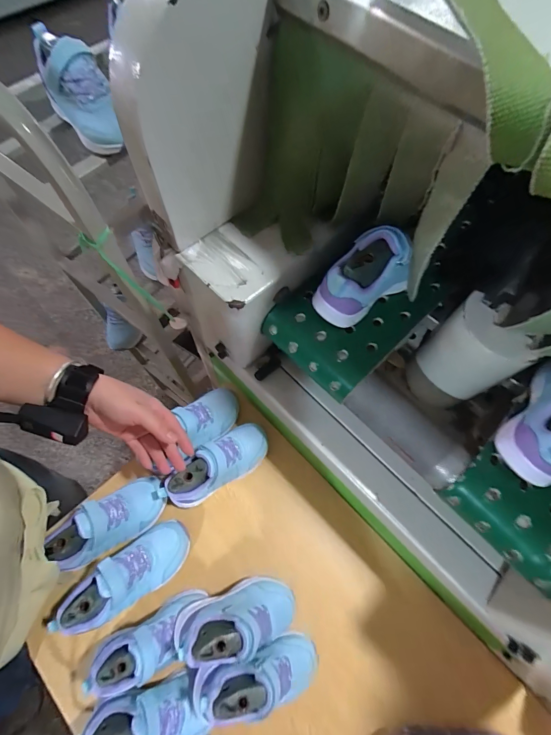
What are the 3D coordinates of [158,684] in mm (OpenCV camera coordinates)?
(-156, 420, 439)

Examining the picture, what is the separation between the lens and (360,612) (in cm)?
49.6

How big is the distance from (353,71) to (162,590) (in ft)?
2.143

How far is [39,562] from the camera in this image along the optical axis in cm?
41.8

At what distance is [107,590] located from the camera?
42.6cm

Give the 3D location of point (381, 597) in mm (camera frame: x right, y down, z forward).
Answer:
(160, 348, 502)

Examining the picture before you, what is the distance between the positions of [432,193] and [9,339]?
47.8 cm

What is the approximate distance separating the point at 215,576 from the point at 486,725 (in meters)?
0.418

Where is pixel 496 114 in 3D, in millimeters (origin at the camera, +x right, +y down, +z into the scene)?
(130, -148, 194)

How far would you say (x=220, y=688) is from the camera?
0.391m

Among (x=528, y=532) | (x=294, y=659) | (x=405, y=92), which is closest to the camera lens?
(x=405, y=92)

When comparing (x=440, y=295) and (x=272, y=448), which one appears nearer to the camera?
(x=440, y=295)

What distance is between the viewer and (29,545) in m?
0.415

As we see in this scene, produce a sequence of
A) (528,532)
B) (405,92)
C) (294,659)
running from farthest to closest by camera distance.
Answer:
(294,659) > (528,532) > (405,92)

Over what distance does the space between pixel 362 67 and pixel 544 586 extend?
48.7 cm

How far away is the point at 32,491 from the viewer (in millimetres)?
438

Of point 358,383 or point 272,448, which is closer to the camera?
point 358,383

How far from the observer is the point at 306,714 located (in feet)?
1.463

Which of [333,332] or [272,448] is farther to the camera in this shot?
[272,448]

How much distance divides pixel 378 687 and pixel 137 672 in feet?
1.060

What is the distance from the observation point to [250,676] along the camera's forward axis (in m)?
0.401

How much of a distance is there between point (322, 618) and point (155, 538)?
0.909 feet

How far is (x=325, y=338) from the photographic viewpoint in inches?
15.85
